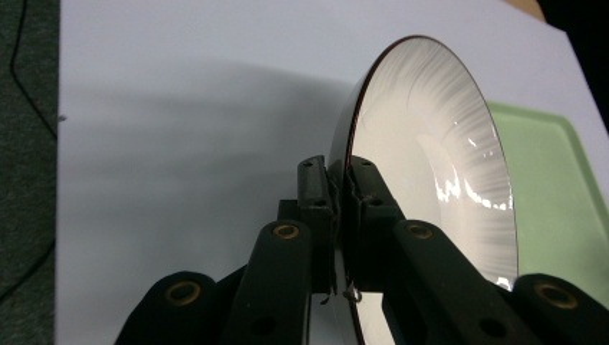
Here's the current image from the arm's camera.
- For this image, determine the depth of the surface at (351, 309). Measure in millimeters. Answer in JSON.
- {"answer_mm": 78}
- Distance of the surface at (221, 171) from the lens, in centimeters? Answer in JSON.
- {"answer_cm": 18.0}
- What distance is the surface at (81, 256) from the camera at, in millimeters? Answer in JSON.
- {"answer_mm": 137}
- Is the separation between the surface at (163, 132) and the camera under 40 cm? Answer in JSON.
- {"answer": true}
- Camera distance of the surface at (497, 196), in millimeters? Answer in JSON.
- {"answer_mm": 207}
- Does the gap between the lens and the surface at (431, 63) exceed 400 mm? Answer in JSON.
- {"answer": false}
